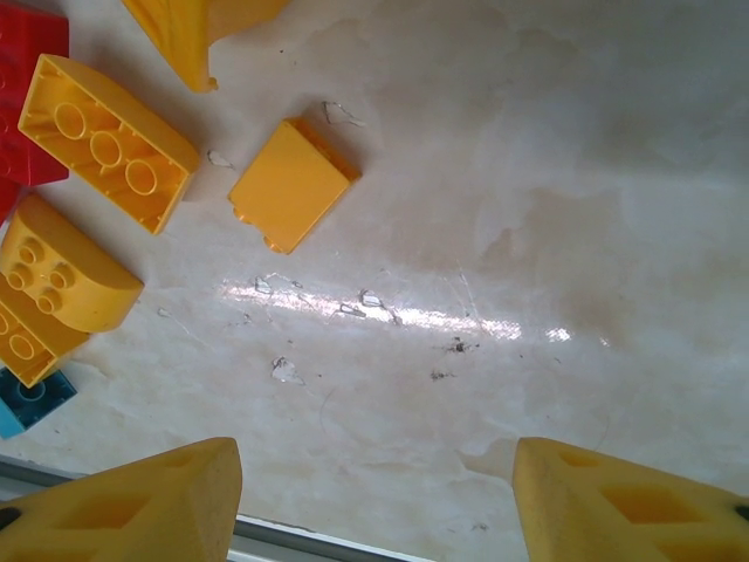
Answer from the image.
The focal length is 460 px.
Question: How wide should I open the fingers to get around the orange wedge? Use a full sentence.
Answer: Width-wise, the orange wedge comes in at 4.2 centimetres.

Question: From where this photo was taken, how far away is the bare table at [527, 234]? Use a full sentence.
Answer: From the look of it, the bare table is 16.6 centimetres from the camera.

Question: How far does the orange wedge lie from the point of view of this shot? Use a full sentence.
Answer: Relative to the camera, the orange wedge sits at a depth of 16.1 centimetres.

